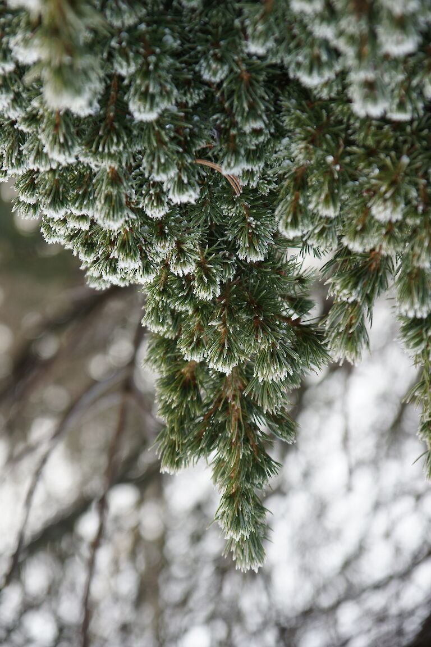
Question: I'd like the distance from the camera to the curved brown stick located at (227, 175). Tell me briefly.
Answer: It's 0.46 meters away.

